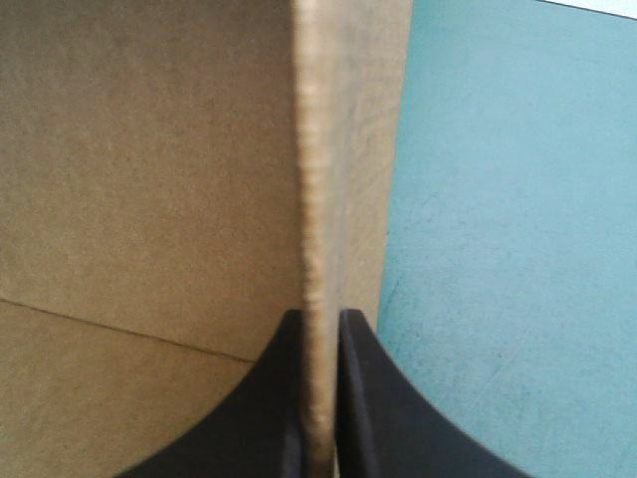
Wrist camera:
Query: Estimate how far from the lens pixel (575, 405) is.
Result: It's roughly 31.5 cm from the lens.
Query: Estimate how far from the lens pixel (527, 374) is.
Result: It's roughly 32.5 cm from the lens.
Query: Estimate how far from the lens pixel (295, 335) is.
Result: It's roughly 10.3 cm from the lens.
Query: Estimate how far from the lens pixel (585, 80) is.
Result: It's roughly 40.4 cm from the lens.
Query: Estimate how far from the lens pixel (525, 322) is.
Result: It's roughly 33.7 cm from the lens.
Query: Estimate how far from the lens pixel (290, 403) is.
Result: It's roughly 7.8 cm from the lens.
